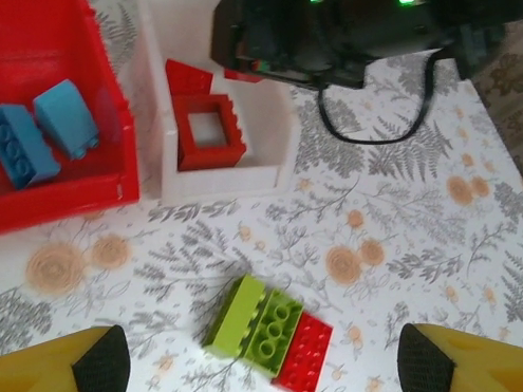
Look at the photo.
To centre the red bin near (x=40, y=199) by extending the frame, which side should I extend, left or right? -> left
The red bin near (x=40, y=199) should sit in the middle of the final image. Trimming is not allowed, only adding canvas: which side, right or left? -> left
